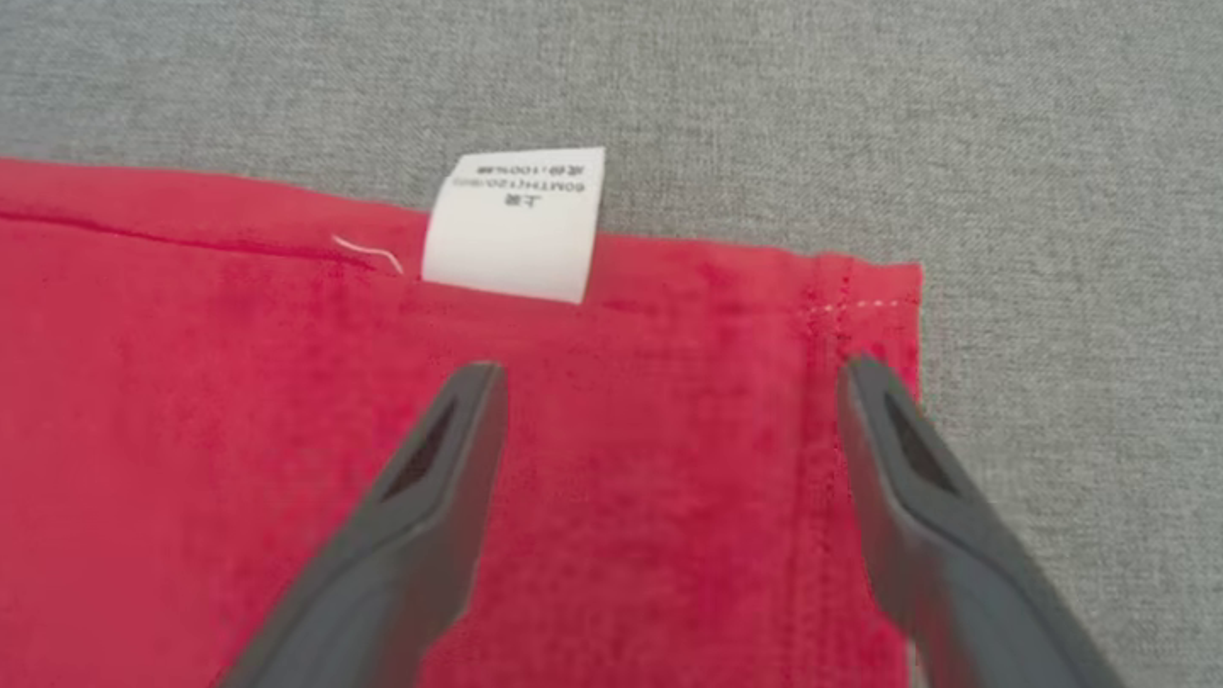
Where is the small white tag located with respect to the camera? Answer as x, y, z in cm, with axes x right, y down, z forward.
(-3.2, -2.3, 13.9)
